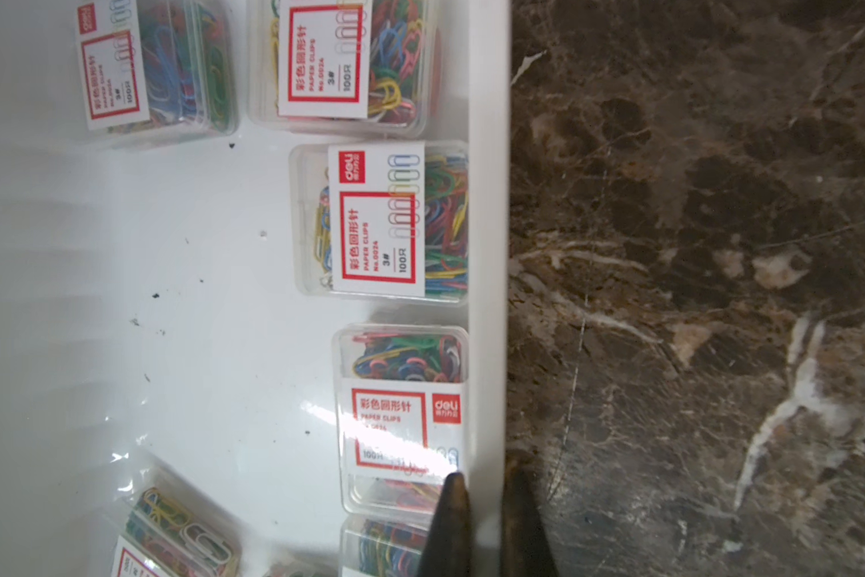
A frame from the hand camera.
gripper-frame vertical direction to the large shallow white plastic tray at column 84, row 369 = down
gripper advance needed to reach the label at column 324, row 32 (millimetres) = 80
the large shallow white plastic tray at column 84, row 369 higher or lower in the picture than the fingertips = higher
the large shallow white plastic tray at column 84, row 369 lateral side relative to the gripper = left
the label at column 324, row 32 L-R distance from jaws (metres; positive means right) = -0.053
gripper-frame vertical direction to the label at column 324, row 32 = up
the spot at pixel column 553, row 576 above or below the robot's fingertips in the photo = below
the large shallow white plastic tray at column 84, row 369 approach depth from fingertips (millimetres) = 81
